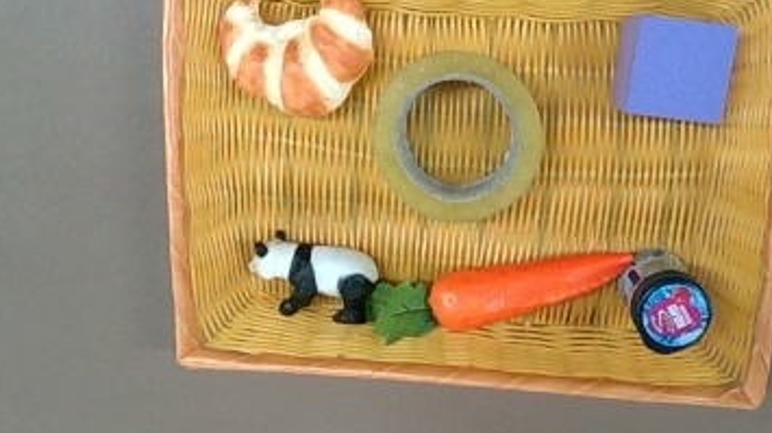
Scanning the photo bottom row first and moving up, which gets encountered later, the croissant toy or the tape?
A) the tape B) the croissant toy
B
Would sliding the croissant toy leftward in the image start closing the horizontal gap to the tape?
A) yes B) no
B
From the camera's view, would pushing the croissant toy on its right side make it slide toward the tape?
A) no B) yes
A
